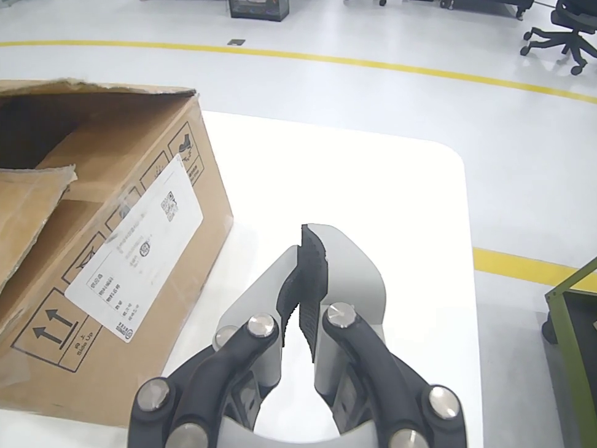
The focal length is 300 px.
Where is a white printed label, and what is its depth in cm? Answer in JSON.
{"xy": [120, 282], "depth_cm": 18.6}
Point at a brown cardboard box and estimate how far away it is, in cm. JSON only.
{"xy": [54, 225], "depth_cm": 15.5}
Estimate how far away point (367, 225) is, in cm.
34.2
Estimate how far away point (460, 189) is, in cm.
38.6
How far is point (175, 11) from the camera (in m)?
2.503
